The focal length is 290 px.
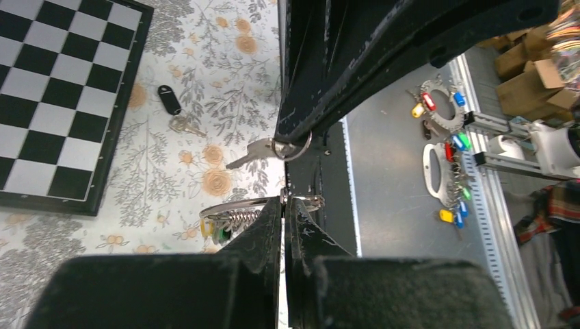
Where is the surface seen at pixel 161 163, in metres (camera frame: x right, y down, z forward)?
(-0.175, -0.006, 0.397)

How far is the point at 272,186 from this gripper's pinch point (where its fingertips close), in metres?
0.310

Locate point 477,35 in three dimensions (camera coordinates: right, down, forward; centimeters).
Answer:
(7.7, -5.5, 12.1)

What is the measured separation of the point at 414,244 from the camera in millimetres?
545

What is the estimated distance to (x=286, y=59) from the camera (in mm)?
145

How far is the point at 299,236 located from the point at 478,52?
3398 mm

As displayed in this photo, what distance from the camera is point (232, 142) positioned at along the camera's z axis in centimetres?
45.1

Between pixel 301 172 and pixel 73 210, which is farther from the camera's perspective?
pixel 301 172

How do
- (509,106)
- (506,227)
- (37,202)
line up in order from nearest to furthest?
(37,202), (506,227), (509,106)

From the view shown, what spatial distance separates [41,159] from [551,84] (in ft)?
10.141

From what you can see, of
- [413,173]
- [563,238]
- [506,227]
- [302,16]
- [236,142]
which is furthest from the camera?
[563,238]

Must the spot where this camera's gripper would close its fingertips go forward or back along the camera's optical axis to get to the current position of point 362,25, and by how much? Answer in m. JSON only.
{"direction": "back", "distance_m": 0.026}

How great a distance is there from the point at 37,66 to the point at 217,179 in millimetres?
253

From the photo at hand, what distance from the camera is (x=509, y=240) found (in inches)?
26.79

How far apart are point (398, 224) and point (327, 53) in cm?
47.7

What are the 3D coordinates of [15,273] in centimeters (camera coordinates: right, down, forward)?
(-28.4, 10.9, 30.0)

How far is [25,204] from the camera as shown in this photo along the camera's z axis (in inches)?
11.99

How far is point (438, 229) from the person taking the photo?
58.6cm

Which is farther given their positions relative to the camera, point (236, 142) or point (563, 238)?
point (563, 238)

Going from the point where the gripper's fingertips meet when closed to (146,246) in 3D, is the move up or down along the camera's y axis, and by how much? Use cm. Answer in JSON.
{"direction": "down", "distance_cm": 7.8}

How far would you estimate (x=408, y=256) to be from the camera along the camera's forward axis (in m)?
0.531

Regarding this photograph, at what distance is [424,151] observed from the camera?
2.100ft

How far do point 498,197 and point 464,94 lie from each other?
0.915 ft

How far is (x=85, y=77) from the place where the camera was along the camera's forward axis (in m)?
0.367

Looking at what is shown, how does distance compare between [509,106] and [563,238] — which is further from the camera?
[509,106]

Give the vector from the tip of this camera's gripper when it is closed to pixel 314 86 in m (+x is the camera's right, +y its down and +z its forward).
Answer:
(0.013, -0.056, -0.014)

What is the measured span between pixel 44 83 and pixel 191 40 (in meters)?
0.213
